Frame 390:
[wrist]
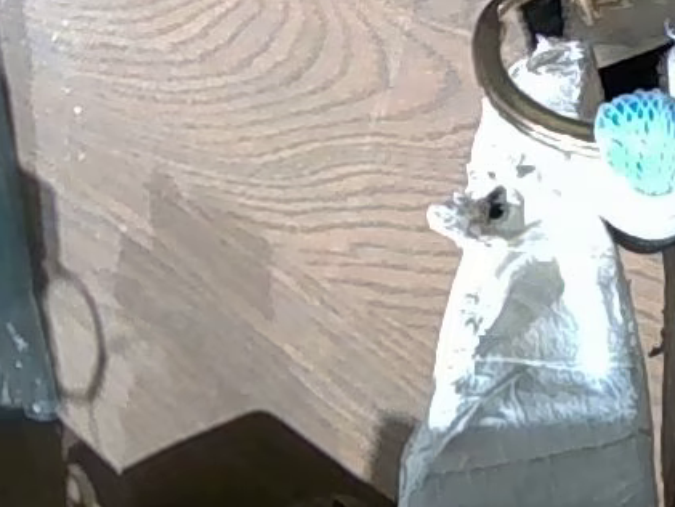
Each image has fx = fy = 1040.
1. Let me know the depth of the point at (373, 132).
41.1 cm
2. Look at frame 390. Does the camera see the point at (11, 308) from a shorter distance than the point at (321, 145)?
Nope
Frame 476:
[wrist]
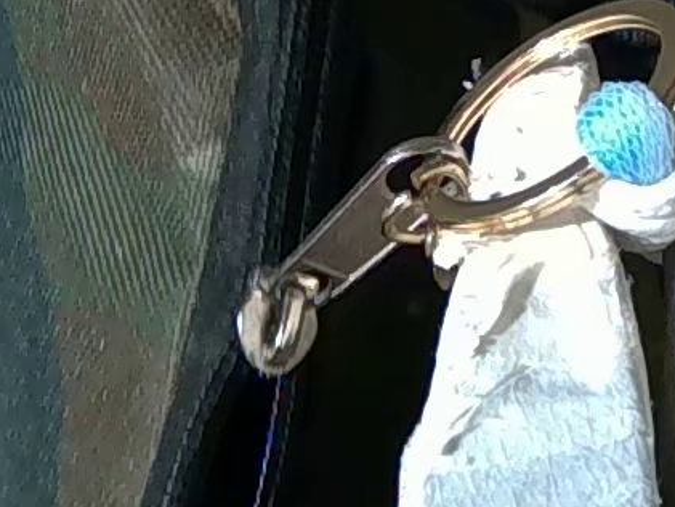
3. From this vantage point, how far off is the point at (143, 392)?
15.1 cm
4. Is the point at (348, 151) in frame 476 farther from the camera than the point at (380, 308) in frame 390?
Nope
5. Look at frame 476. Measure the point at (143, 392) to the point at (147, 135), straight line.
3.6 cm
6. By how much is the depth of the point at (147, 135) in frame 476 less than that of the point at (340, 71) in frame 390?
26.0 cm
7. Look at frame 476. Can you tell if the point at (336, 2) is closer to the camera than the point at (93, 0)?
Yep
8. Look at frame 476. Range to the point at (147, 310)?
15.2 cm
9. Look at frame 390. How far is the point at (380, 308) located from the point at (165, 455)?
23.2 cm
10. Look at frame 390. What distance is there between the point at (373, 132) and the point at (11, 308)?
35.4 cm
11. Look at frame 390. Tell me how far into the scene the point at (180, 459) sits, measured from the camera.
61.5 cm
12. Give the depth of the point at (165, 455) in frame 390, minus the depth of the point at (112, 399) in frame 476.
46.9 cm
